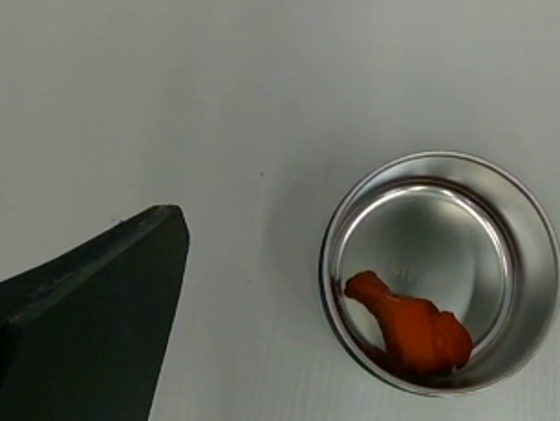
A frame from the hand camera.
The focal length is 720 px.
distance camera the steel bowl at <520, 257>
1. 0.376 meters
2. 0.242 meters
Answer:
1.
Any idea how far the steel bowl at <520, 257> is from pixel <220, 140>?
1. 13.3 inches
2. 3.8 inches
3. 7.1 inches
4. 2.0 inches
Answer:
3.
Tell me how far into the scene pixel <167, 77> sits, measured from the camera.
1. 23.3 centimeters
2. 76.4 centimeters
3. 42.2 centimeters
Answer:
3.
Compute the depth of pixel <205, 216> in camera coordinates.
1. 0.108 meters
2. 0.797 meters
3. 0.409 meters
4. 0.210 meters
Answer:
3.
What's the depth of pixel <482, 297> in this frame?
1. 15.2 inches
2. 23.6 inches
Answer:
1.
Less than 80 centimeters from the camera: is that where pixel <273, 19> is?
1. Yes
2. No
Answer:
1.
